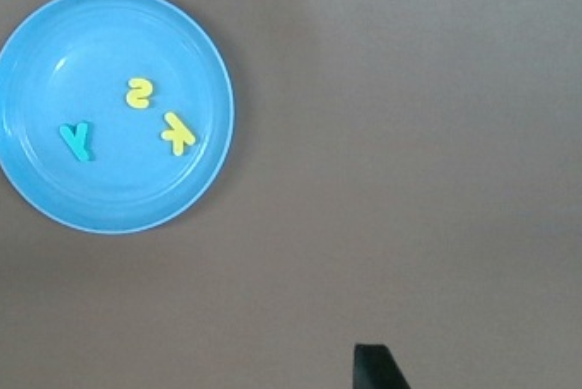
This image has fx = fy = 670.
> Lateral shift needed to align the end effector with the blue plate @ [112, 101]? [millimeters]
65 mm to the left.
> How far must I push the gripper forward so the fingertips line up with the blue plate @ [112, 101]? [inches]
About 15.3 in.
